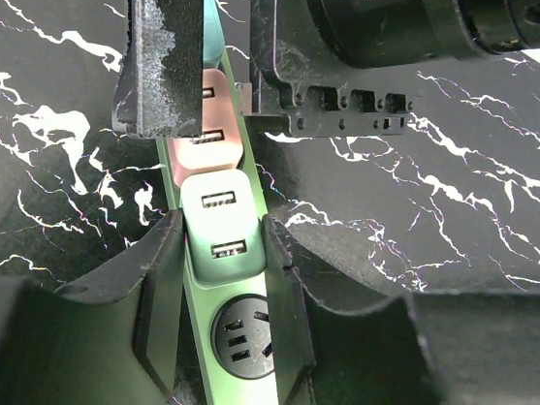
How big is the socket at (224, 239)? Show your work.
Physical span ≈ 4.0 cm
Opposite edges: (213, 172), (232, 282)
Span in pixels = √((232 - 213)² + (282 - 172)²) = 112 px
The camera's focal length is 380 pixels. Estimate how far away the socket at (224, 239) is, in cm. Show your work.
Distance = focal length × physical span / span in pixels = 380 × 4.0 / 112 = 13.6 cm
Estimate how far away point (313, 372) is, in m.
0.07
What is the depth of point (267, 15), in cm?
9.9
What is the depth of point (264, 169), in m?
0.23
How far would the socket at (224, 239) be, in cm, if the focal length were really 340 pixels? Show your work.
Distance = focal length × physical span / span in pixels = 340 × 4.0 / 112 = 12.1 cm
